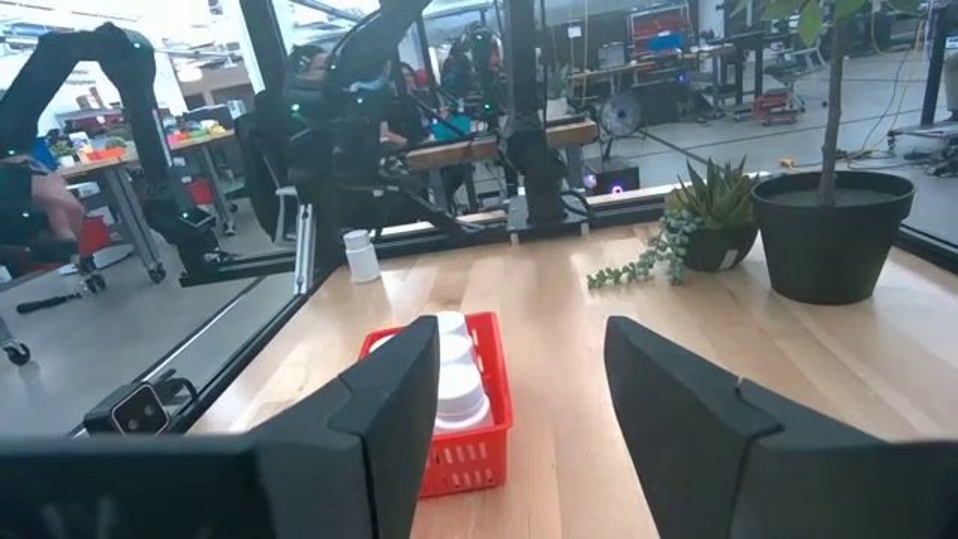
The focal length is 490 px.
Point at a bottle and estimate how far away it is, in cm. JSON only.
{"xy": [361, 252], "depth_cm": 67.3}
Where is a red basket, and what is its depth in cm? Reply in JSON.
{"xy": [467, 463], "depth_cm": 28.6}
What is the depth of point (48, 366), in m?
2.32
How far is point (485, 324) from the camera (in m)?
0.39
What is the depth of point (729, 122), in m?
3.87
